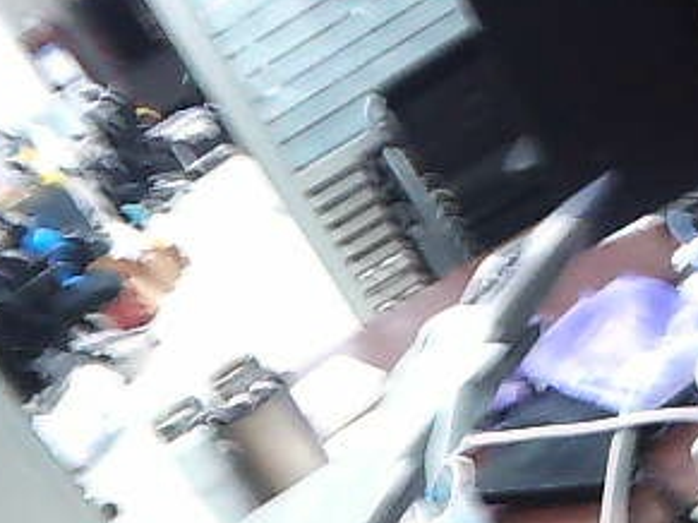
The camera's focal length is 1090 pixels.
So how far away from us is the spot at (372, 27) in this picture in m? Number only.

2.74

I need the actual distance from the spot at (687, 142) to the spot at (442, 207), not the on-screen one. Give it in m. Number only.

1.70

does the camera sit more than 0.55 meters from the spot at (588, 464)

Yes

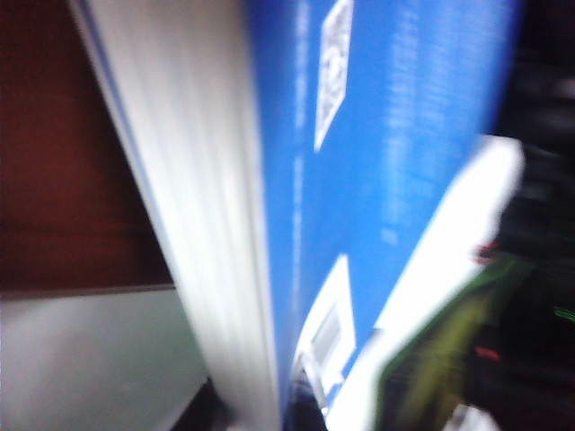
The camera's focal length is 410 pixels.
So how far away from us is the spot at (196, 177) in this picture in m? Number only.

0.07

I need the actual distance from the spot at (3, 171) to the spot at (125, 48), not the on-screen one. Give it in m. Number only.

0.05

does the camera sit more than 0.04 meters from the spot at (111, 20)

Yes

